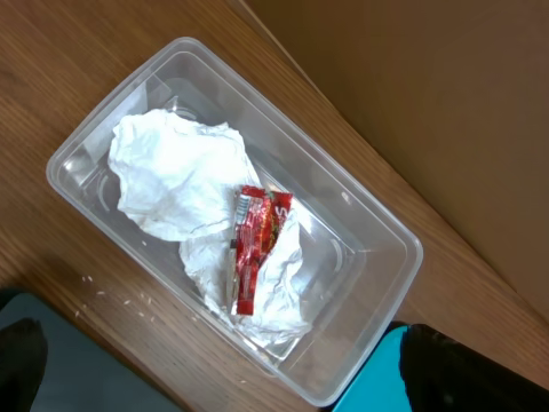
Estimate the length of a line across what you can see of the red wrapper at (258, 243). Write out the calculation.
True size ≈ 13.4 cm
Endpoints: (248, 314), (266, 189)
Size in the image = √((266 − 248)² + (314 − 189)²) = 126 px
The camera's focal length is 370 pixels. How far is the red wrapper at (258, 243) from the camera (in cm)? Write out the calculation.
Depth = focal length × true size / size in the image = 370 × 13.4 / 126 = 39.3 cm
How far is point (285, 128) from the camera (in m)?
0.36
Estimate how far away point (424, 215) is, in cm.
49.5
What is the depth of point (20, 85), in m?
0.41
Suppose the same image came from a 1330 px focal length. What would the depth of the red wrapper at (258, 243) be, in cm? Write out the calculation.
Depth = focal length × true size / size in the image = 1330 × 13.4 / 126 = 141.4 cm
